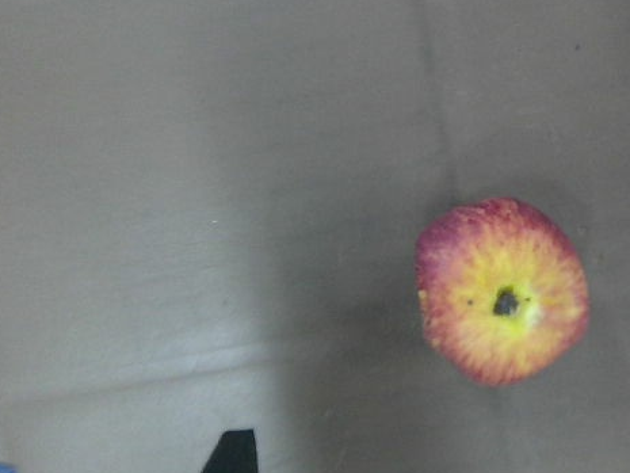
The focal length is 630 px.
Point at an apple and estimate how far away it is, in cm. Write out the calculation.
Position in the image: (503, 290)
Edge pixels: (487, 199), (517, 380)
Span in pixels = √((517 - 487)² + (380 - 199)²) = 183 px
True span ≈ 8.1 cm
Depth = focal length · true span / span in pixels = 630 · 8.1 / 183 = 27.9 cm
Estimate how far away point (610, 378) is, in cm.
33.9
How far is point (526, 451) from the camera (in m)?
0.344
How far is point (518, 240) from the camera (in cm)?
26.7
